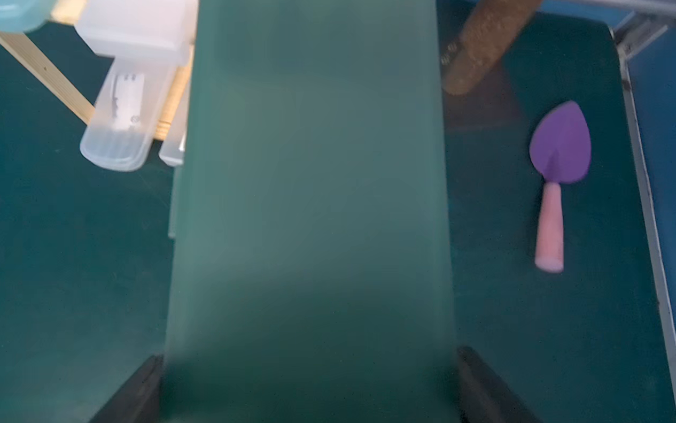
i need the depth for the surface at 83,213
Around 40.8 cm.
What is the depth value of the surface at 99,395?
Approximately 36.3 cm.
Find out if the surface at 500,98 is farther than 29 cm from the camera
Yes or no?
yes
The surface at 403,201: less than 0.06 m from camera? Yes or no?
no
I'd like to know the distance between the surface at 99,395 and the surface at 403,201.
~41.5 cm
